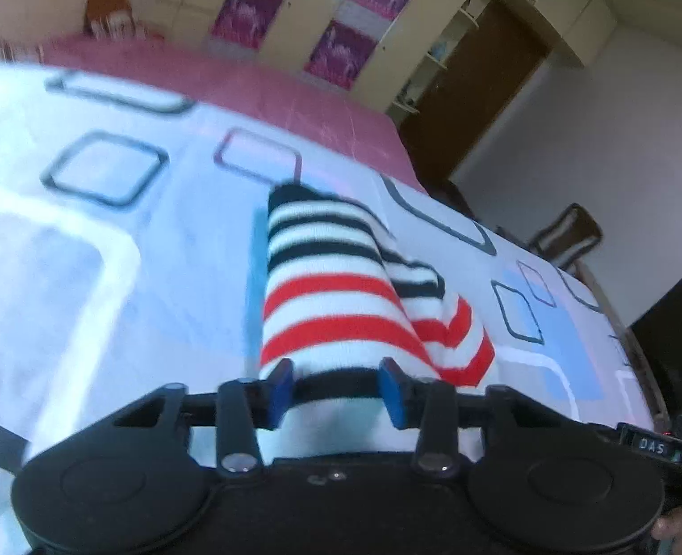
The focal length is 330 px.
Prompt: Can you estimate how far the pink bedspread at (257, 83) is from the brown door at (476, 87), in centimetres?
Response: 217.4

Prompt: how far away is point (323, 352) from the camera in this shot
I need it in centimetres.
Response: 16.1

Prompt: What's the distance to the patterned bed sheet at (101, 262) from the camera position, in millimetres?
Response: 187

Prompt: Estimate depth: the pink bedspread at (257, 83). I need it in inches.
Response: 48.4

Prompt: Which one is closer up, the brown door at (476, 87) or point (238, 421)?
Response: point (238, 421)

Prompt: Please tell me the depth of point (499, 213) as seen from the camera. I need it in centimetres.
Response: 262.8

